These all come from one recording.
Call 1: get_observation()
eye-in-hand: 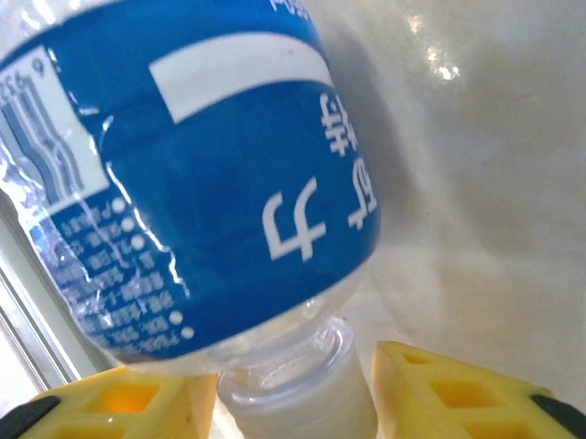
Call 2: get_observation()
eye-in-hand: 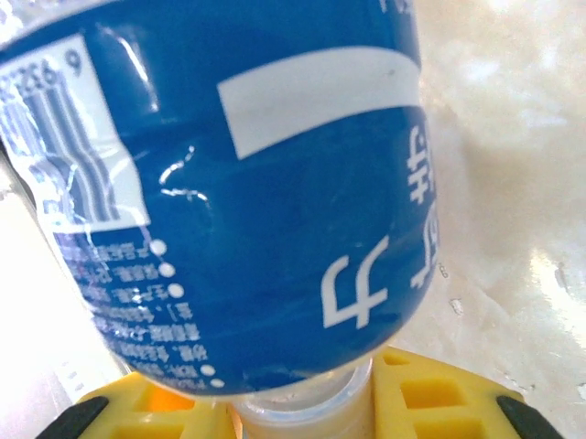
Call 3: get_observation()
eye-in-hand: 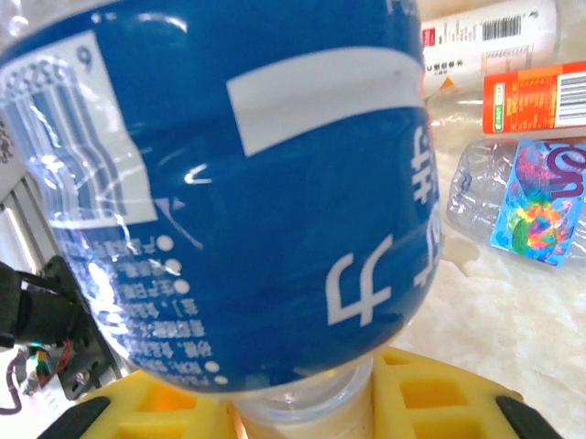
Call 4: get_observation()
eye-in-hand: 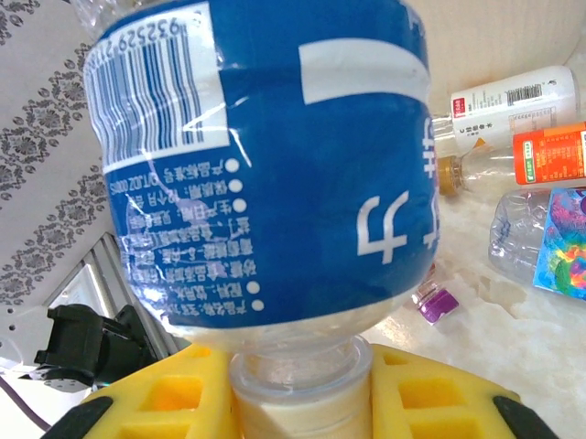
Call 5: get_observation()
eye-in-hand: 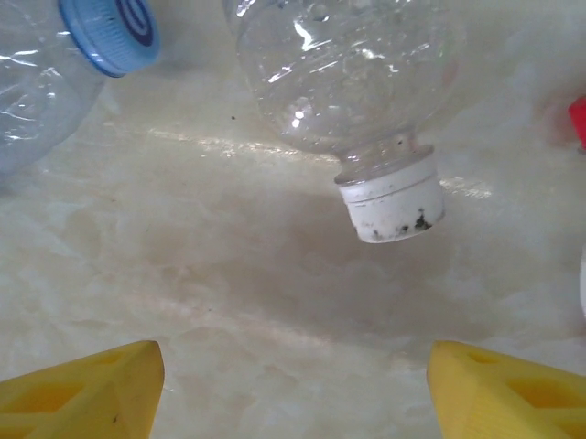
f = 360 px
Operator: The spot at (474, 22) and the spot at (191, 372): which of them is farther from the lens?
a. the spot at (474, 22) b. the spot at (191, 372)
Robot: b
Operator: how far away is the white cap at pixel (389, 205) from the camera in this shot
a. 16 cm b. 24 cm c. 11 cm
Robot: c
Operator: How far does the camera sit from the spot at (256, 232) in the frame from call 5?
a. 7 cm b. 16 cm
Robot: b
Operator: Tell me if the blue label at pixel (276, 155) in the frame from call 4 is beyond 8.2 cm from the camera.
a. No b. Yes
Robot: a
